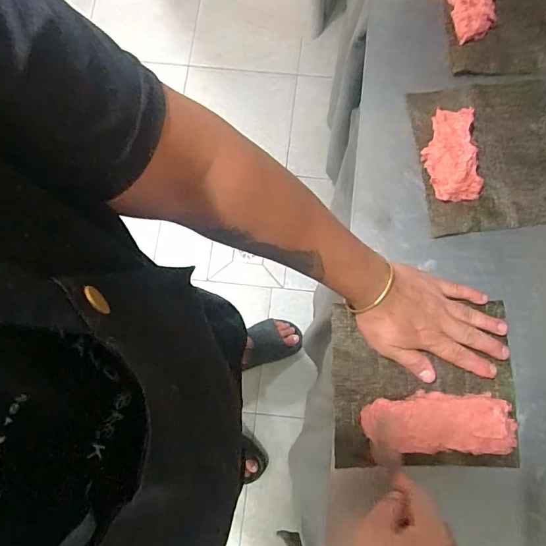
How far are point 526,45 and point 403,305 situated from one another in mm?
422

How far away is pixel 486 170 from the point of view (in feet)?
1.746

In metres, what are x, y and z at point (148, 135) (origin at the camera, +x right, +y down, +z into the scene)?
(-0.073, -0.080, 0.262)

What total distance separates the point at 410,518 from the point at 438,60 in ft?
1.837

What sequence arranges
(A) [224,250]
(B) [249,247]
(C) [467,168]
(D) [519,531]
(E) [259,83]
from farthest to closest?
(E) [259,83]
(A) [224,250]
(C) [467,168]
(D) [519,531]
(B) [249,247]

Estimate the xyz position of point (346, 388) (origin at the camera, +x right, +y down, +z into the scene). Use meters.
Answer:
(0.084, 0.131, 0.461)

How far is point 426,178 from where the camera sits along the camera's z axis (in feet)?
1.746

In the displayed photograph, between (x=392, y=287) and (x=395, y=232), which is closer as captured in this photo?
(x=392, y=287)

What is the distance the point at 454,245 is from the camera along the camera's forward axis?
508 mm

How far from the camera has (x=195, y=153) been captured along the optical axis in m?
0.301

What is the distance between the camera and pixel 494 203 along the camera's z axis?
51.7 centimetres

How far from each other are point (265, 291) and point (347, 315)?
34.11 inches

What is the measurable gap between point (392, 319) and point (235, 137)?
9.68 inches

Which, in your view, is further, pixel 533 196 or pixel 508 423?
pixel 533 196

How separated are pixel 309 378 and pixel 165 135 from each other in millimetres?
1053

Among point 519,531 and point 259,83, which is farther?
point 259,83

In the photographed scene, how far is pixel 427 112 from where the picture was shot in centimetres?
55.5

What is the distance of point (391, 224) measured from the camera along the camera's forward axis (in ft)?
1.714

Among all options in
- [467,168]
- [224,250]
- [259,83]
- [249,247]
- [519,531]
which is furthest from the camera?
[259,83]

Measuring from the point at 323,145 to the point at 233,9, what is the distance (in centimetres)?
65.4

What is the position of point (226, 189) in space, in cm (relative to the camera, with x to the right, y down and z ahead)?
(-3.4, -6.2, 32.5)

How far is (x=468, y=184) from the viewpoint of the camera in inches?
20.04

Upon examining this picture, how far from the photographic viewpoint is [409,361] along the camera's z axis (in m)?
0.453
